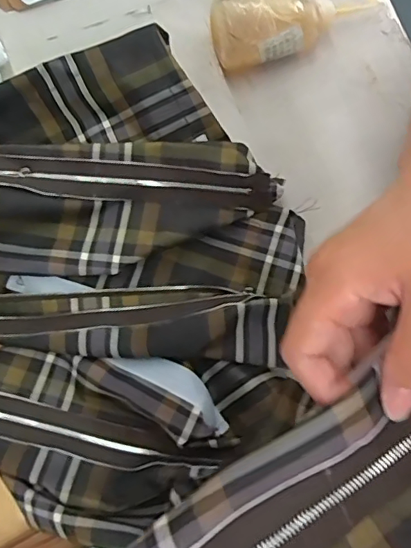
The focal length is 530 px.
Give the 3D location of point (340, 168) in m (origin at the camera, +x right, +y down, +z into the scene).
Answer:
(0.139, -0.110, 0.531)

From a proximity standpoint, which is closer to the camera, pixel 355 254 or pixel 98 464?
pixel 355 254

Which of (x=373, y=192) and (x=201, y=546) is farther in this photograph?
(x=373, y=192)

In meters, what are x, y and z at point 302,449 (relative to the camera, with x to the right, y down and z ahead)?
(0.041, 0.073, 0.228)

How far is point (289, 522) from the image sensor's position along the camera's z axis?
230 mm

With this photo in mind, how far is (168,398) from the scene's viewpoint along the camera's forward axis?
1.456 ft

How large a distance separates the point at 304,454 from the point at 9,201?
12.87 inches

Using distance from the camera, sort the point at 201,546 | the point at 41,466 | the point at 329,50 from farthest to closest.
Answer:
the point at 329,50
the point at 41,466
the point at 201,546

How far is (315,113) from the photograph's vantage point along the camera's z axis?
1.720ft

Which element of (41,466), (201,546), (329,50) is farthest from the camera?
(329,50)

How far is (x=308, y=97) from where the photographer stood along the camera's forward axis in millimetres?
521

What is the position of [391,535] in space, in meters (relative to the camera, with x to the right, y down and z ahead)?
(0.082, 0.113, 0.237)

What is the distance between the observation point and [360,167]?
530 millimetres

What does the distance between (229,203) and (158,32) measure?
0.547 ft

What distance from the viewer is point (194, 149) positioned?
464 millimetres

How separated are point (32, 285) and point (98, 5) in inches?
11.27

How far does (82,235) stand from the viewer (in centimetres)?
46.5

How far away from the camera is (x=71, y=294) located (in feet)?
1.544

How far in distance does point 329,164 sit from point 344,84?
82mm

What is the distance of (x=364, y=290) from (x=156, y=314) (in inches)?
10.44

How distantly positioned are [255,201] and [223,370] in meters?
0.151

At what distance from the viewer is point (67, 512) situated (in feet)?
1.422
